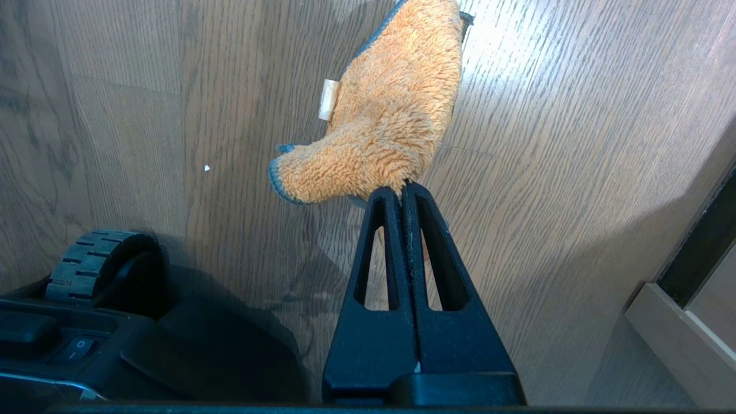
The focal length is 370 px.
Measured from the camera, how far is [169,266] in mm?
527

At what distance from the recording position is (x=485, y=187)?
1.469 feet

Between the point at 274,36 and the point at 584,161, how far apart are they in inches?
14.97

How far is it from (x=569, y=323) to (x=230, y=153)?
0.520 metres

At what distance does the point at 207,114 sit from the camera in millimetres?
433

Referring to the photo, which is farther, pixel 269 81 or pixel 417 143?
pixel 269 81

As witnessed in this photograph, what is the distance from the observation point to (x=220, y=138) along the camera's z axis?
0.444 m

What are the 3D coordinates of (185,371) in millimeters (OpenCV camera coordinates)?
(-169, 156, 346)

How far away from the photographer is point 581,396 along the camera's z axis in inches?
22.56

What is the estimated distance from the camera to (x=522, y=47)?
38.3 centimetres

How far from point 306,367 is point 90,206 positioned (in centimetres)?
39.0

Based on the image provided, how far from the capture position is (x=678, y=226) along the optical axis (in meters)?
0.450

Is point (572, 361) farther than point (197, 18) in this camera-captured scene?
Yes

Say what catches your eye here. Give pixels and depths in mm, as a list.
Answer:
- cloth (391,115): 146 mm

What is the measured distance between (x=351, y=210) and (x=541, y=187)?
0.776 feet

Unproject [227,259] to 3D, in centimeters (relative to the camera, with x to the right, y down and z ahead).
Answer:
(-19.1, 7.4, 51.6)

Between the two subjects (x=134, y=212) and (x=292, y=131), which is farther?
(x=134, y=212)

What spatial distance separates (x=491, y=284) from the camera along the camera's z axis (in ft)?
1.650
